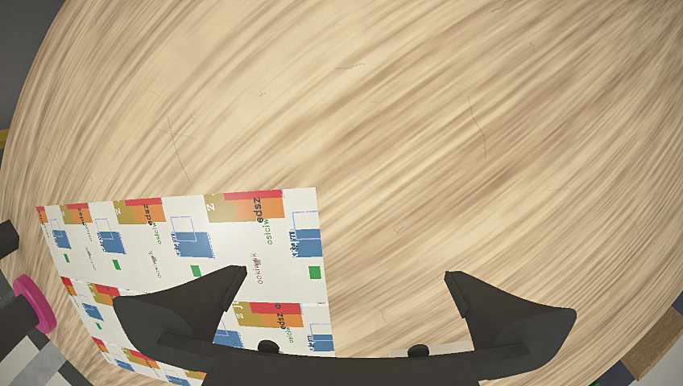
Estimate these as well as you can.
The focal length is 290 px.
Along the viewing direction, how far away is pixel (500, 1)?
[1] 122 mm
[2] 57 mm
[3] 261 mm
[4] 558 mm
1
Along the viewing direction, how far away is pixel (541, 275)?
[1] 751 mm
[2] 173 mm
[3] 1564 mm
[4] 361 mm
2
Along the viewing direction, how far away is pixel (375, 209)?
[1] 669 mm
[2] 259 mm
[3] 416 mm
[4] 161 mm
4
Along the viewing direction, how far away is pixel (259, 242)?
[1] 169 mm
[2] 100 mm
1
